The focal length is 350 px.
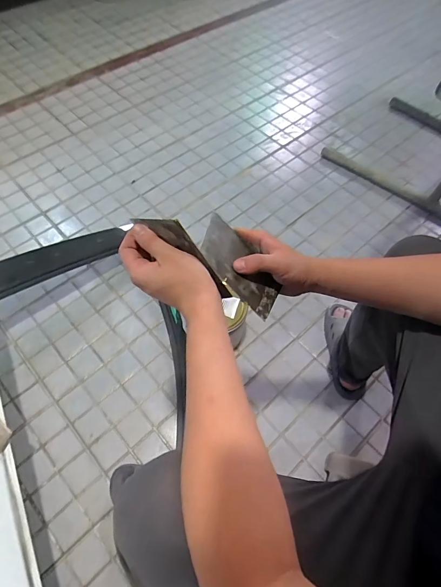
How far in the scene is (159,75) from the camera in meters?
2.039

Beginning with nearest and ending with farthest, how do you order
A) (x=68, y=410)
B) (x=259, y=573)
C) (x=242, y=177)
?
(x=259, y=573) → (x=68, y=410) → (x=242, y=177)

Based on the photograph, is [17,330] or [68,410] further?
[17,330]

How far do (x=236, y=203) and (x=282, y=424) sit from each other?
2.831 feet

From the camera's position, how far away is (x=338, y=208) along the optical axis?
1428 mm

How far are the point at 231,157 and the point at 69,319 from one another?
38.91 inches

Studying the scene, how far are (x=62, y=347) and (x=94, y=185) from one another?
2.330ft

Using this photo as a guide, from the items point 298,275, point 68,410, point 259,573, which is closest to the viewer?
point 259,573

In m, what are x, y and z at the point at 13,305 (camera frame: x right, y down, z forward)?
(-0.641, 0.038, 1.081)

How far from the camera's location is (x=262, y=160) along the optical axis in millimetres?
1609

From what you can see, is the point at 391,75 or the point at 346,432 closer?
the point at 346,432

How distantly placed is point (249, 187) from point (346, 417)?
3.153ft

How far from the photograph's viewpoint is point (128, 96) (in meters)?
1.840

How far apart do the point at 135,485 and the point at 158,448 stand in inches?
22.31

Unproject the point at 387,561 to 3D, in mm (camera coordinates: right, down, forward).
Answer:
(176, 283, 368)

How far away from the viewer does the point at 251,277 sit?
43.9cm

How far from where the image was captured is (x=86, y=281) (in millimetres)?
1144

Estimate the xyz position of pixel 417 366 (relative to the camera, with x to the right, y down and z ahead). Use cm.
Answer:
(28.4, 10.5, 50.3)

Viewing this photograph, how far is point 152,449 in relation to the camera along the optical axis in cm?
89.4

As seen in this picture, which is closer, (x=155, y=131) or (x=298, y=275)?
(x=298, y=275)

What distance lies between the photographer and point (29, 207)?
1323 millimetres

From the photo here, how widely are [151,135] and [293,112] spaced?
0.812 meters

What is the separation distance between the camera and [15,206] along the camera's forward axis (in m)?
1.327
